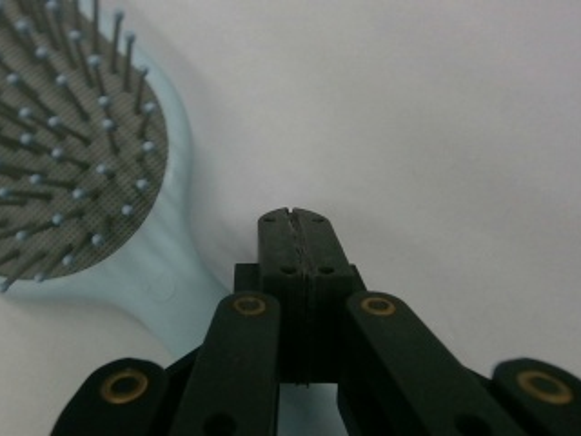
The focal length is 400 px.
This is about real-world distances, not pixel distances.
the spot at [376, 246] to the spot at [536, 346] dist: 82 mm.
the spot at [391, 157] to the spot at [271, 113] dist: 55 mm.
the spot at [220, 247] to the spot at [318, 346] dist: 86 mm.
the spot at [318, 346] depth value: 83 mm.
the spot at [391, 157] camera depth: 175 mm.
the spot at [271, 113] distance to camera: 169 mm.
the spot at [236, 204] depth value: 163 mm.
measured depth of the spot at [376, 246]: 171 mm.
